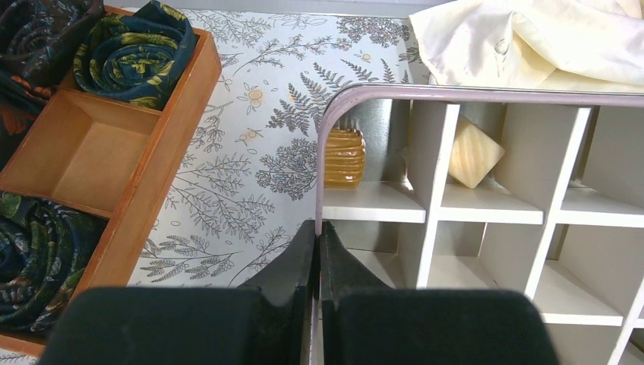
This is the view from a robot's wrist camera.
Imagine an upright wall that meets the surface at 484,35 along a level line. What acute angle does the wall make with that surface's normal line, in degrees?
roughly 46°
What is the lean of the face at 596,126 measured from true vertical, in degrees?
roughly 1°
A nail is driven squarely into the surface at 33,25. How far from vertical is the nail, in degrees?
roughly 2°
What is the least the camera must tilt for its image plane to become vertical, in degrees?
roughly 68°
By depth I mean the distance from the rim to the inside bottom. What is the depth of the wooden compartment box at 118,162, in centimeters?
roughly 5 centimeters
